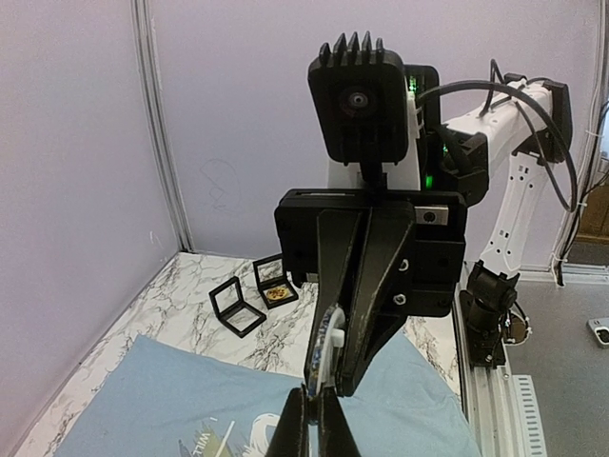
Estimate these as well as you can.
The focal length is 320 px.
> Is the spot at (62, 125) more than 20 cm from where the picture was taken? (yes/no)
yes
